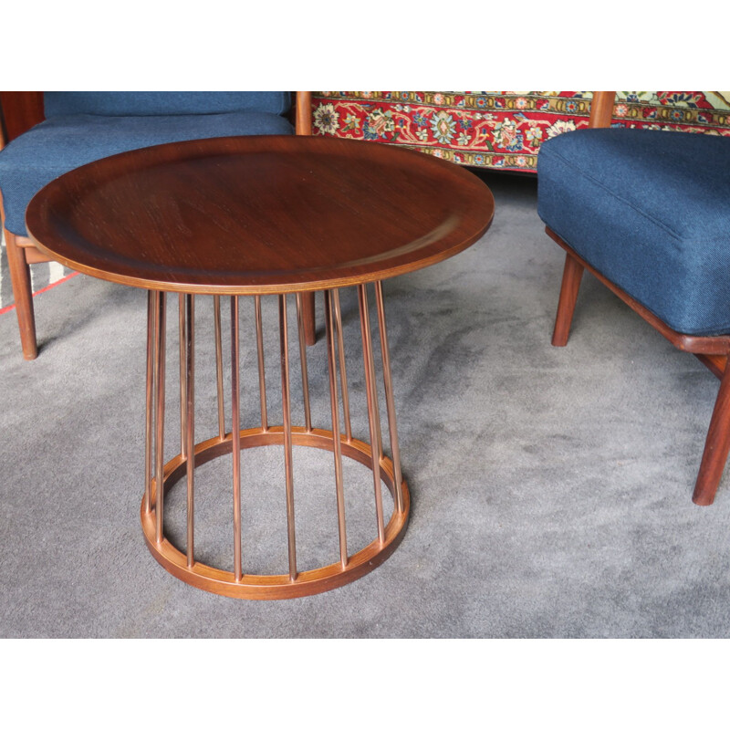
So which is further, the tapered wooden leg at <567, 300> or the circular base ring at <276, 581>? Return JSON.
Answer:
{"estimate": "tapered wooden leg"}
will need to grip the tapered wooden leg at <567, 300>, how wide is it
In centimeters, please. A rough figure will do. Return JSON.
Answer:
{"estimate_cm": 3}
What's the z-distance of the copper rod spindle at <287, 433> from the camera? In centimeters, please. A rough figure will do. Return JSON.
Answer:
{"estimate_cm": 164}
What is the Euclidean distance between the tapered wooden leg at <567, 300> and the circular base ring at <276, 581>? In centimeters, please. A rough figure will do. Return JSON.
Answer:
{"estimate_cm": 87}
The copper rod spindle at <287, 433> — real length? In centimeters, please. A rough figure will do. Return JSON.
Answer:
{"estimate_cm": 37}
